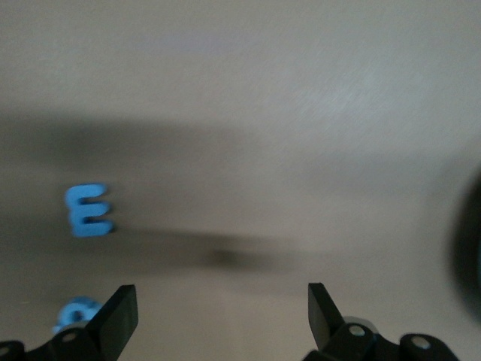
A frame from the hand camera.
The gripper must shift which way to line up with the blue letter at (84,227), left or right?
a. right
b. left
b
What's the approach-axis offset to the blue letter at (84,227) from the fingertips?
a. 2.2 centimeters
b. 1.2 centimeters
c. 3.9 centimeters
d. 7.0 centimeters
c
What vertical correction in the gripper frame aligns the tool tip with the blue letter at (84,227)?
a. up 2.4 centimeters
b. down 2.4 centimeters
a
